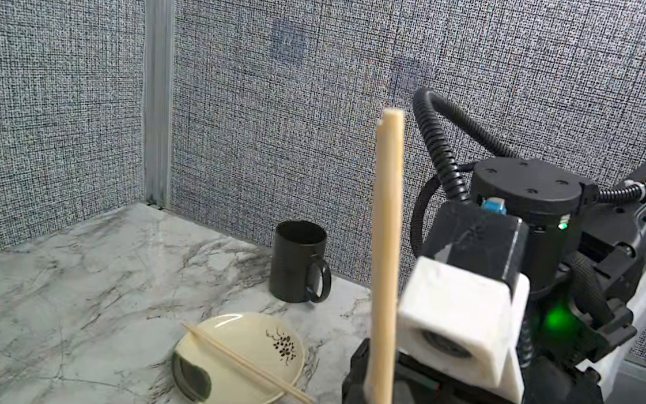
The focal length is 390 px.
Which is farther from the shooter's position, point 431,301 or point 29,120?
point 29,120

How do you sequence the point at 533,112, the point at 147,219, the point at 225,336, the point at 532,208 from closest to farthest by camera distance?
the point at 532,208 → the point at 225,336 → the point at 533,112 → the point at 147,219

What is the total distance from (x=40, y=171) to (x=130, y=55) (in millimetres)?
246

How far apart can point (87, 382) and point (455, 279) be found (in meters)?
0.463

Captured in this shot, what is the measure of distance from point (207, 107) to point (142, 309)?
39.4 cm

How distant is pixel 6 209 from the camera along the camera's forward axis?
0.649m

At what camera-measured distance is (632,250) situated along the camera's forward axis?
253 millimetres

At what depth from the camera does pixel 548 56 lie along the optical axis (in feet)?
1.753

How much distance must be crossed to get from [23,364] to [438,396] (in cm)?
47.2

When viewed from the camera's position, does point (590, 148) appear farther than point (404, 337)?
Yes

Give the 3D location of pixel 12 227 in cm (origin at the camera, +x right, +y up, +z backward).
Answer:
(-46.7, -3.3, -65.9)

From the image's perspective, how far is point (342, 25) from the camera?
64.7 cm

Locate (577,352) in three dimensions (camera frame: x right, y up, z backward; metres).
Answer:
(0.172, -0.095, -0.246)

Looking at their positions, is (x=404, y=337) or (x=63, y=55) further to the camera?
(x=63, y=55)

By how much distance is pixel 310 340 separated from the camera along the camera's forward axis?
537 millimetres

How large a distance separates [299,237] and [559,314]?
0.439 m

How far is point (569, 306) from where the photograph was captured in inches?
9.28

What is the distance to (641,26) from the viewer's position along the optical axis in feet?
1.570

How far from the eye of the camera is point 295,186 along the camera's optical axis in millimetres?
764

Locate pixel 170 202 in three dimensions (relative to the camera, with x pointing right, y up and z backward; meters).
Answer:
(-0.325, 0.001, -0.895)

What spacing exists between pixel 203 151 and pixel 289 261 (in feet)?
1.176

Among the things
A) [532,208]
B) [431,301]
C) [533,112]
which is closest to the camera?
[431,301]

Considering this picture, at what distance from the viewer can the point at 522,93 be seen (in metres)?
0.562
